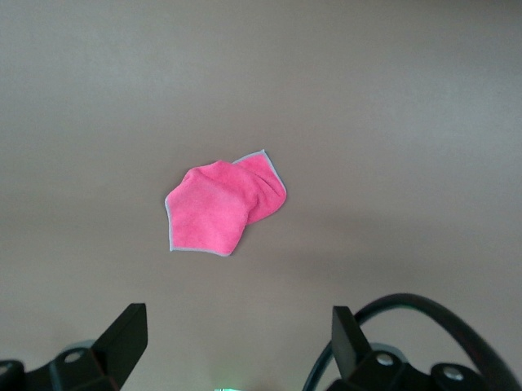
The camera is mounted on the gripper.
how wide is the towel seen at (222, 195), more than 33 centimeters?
no
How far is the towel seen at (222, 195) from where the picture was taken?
55.2 centimeters
